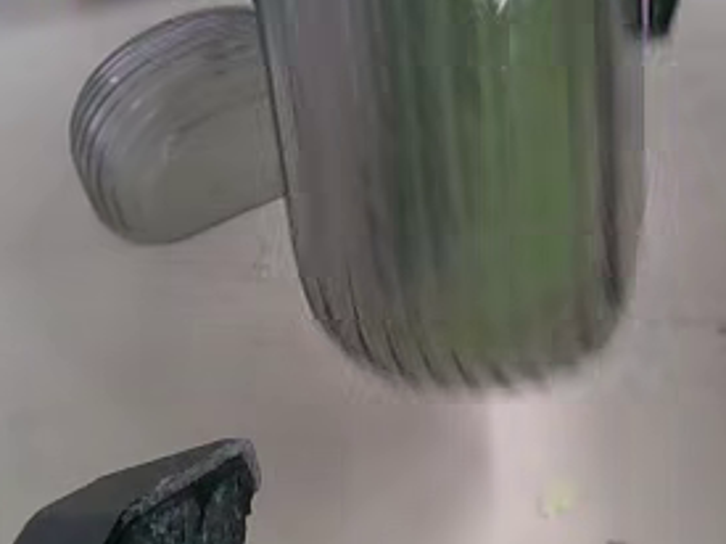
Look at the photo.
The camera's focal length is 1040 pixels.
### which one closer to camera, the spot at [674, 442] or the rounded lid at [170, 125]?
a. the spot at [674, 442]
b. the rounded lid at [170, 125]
a. the spot at [674, 442]

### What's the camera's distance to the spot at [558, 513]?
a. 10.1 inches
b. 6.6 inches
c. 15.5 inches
b. 6.6 inches

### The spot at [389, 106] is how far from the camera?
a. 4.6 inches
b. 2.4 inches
a. 4.6 inches

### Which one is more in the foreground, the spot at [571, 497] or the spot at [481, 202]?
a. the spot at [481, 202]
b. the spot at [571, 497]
a. the spot at [481, 202]

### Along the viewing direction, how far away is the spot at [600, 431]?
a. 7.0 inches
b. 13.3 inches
a. 7.0 inches

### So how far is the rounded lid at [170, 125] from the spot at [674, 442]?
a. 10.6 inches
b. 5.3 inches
b. 5.3 inches

